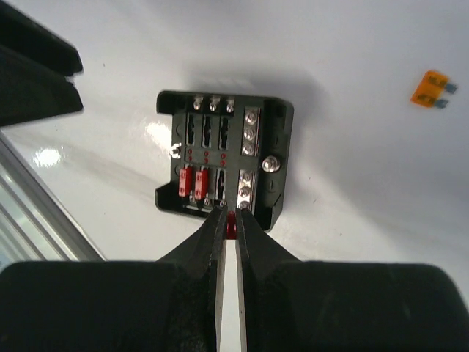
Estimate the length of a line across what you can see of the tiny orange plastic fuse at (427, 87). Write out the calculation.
Physical size ≈ 1.2 cm
Edge pixels: (420, 83), (439, 94)
Size in the image = sqrt((439 - 420)^2 + (94 - 83)^2) = 22 px
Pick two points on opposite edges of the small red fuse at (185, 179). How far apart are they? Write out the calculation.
Physical size ≈ 2.1 cm
Edge pixels: (184, 197), (186, 167)
Size in the image = sqrt((186 - 184)^2 + (197 - 167)^2) = 30 px
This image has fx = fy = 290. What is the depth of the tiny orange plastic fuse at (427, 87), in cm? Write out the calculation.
Distance from the camera = focal length * physical size / size in the image = 290 * 1.2 / 22 = 15.8 cm
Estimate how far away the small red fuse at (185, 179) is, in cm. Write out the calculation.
Distance from the camera = focal length * physical size / size in the image = 290 * 2.1 / 30 = 20.3 cm
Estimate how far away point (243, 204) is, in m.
0.20
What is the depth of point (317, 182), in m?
0.20
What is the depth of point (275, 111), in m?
0.19
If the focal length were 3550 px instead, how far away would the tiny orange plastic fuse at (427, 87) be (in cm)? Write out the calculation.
Distance from the camera = focal length * physical size / size in the image = 3550 * 1.2 / 22 = 193.6 cm
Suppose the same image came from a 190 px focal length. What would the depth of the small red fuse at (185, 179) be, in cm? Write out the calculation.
Distance from the camera = focal length * physical size / size in the image = 190 * 2.1 / 30 = 13.3 cm
